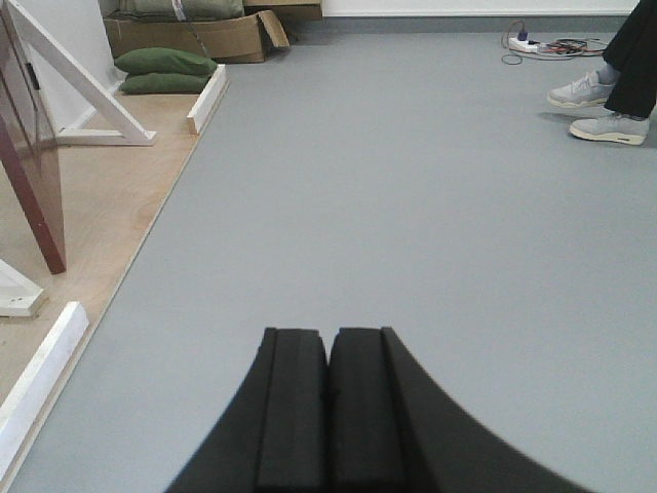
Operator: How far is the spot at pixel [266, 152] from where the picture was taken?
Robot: 2.08 m from the camera.
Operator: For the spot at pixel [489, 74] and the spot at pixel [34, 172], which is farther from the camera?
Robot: The spot at pixel [489, 74] lies farther out.
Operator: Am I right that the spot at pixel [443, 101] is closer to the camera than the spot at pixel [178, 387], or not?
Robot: no
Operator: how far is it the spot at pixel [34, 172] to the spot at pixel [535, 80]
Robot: The distance is about 2.33 m.
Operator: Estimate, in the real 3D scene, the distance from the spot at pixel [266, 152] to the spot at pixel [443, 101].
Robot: approx 0.94 m
